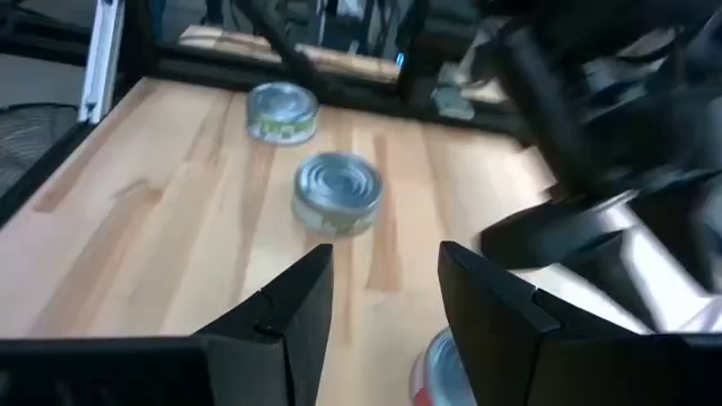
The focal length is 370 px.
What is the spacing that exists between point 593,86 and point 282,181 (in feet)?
0.912

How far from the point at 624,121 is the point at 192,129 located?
1.300 ft

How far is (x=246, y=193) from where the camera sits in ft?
1.175

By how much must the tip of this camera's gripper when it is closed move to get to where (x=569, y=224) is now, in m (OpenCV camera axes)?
(0.100, -0.006, 0.082)

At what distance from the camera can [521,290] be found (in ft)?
0.241

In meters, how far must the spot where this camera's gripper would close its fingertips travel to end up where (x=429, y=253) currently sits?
0.246

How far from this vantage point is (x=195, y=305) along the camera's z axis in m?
0.268

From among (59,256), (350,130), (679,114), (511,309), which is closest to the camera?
(511,309)

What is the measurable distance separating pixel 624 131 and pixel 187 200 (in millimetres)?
332

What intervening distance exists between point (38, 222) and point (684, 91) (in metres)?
0.430

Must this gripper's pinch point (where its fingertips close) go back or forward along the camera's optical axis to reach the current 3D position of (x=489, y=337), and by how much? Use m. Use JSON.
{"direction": "back", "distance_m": 0.034}

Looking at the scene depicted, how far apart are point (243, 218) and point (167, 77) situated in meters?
0.263

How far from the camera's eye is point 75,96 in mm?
411

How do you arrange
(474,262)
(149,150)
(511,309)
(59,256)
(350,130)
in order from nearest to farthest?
(511,309) < (474,262) < (59,256) < (149,150) < (350,130)

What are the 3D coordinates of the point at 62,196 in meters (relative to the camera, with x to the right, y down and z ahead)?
(-0.255, -0.003, 0.312)

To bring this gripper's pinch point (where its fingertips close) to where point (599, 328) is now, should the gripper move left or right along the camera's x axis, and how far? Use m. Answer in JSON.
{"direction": "right", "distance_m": 0.028}

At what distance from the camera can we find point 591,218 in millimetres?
196

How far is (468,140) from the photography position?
0.510 m

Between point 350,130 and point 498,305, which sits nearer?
point 498,305

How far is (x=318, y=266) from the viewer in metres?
0.087

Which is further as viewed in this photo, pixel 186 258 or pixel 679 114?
pixel 186 258

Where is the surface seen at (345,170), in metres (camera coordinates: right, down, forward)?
(-0.013, -0.028, 0.354)

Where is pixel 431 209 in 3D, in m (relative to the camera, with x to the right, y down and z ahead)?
(0.077, 0.009, 0.393)

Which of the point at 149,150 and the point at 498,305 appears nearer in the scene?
the point at 498,305

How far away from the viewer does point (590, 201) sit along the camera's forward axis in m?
0.203

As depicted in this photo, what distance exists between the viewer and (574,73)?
196 millimetres

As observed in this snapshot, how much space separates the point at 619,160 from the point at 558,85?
0.050 meters
